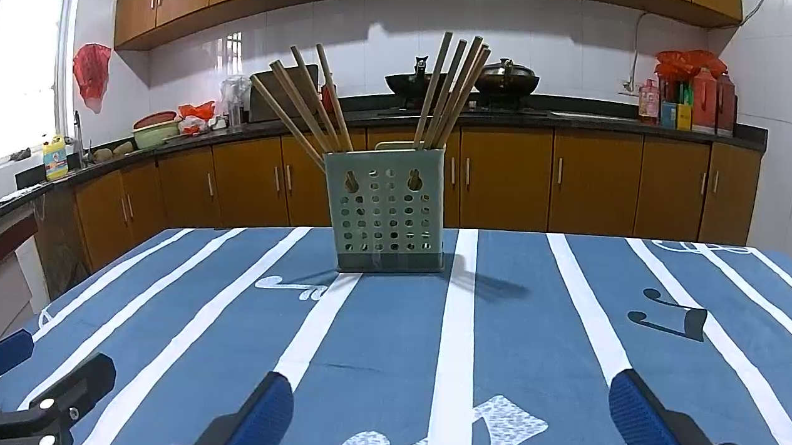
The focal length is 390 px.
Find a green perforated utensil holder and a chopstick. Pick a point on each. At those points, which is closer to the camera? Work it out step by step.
Green perforated utensil holder: at (385, 195), depth ≈ 41.0 cm
Chopstick: at (427, 102), depth ≈ 34.6 cm
Compare the depths: 34.6 < 41.0
Answer: chopstick
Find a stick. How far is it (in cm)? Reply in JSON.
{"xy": [347, 150], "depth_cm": 38.9}
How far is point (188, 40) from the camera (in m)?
1.693
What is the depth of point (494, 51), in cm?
181.0
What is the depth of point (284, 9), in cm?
167.4
